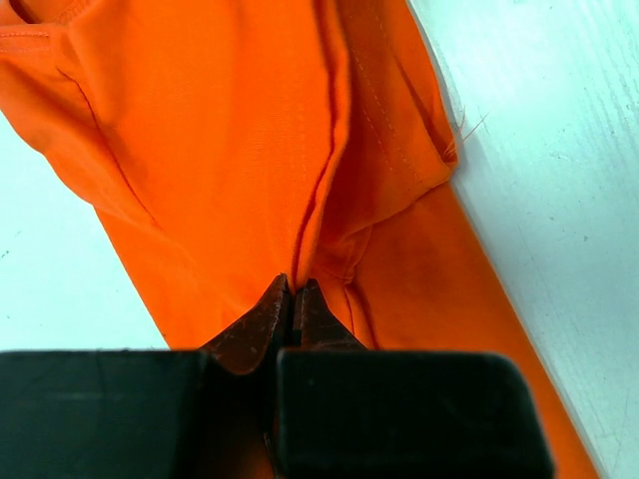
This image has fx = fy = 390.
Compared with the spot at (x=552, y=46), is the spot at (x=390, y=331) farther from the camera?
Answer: Yes.
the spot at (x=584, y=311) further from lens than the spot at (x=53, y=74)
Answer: No.
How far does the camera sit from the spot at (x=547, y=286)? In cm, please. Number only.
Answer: 15.8
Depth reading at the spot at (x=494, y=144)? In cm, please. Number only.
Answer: 15.1
